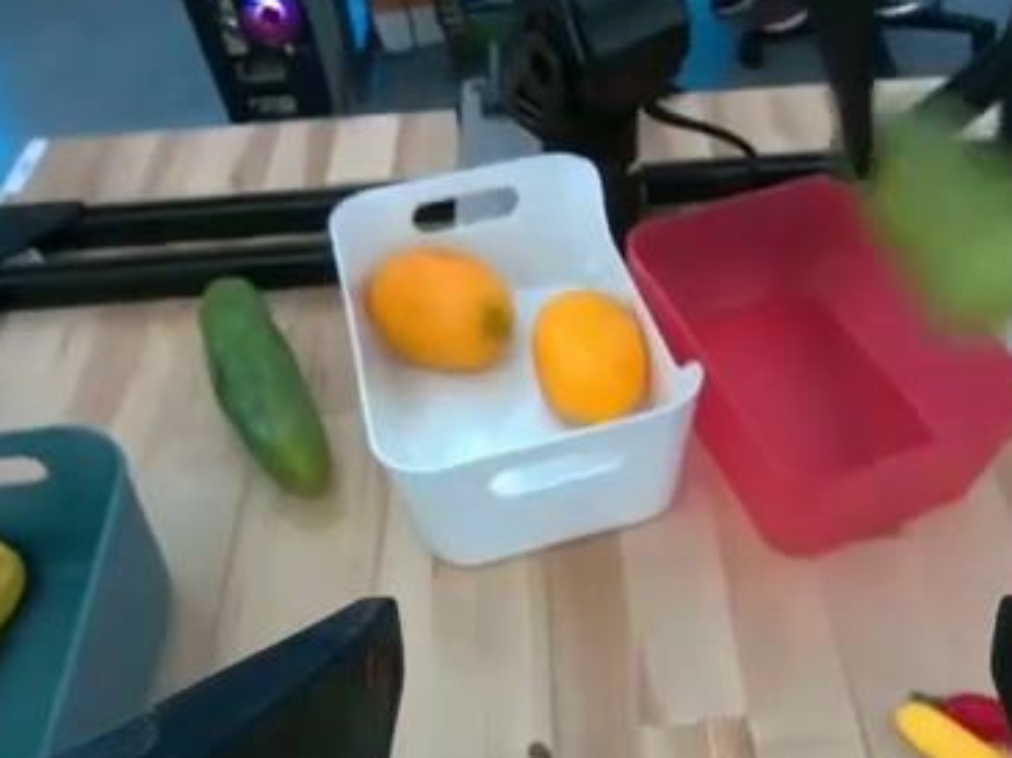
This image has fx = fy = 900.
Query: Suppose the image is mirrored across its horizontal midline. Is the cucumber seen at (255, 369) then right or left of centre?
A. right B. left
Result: B
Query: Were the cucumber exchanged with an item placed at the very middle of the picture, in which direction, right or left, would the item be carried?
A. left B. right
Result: A
